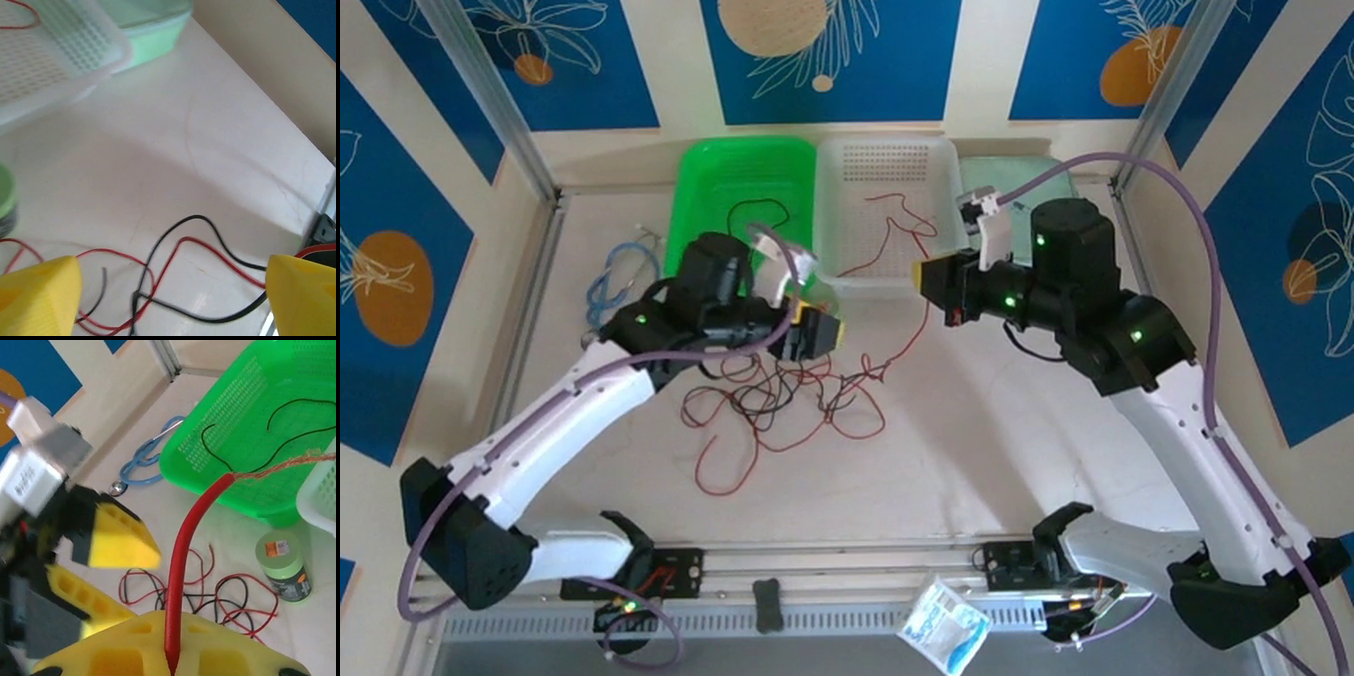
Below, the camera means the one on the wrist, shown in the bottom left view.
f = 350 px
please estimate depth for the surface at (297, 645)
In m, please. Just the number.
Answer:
0.420
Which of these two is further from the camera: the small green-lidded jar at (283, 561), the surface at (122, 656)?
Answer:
small green-lidded jar at (283, 561)
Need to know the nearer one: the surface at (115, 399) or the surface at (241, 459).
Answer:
surface at (241, 459)
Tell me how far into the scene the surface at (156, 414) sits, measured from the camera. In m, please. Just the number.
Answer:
0.833
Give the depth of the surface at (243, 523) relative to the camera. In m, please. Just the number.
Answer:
0.550
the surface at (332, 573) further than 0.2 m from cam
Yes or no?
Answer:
Yes.
